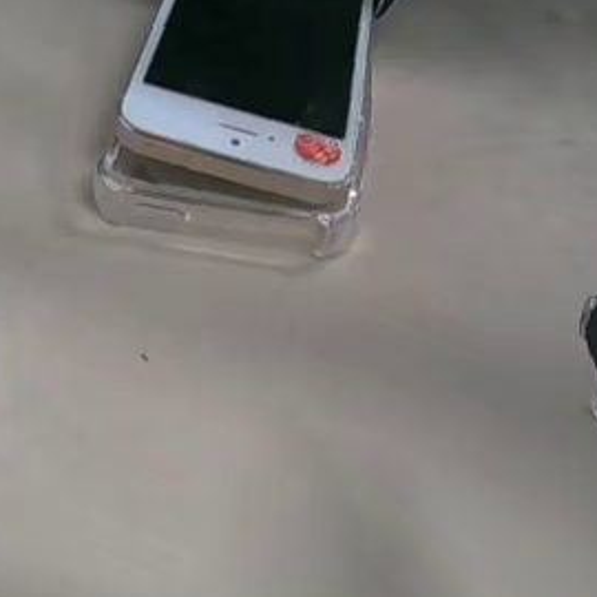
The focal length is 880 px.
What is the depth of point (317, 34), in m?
0.22
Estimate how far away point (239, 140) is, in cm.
19.1
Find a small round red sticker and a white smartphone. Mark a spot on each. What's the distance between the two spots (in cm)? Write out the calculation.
Small round red sticker: pixel (317, 151), depth ≈ 19.1 cm
White smartphone: pixel (248, 91), depth ≈ 20.4 cm
Gap across the image ≈ 2.1 cm
Depth gap = 20.4 - 19.1 = 1.3 cm
Total distance = √(gap across the image² + depth gap²) = √(2.1² + 1.3²) = 2.5 cm
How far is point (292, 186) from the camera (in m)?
0.19
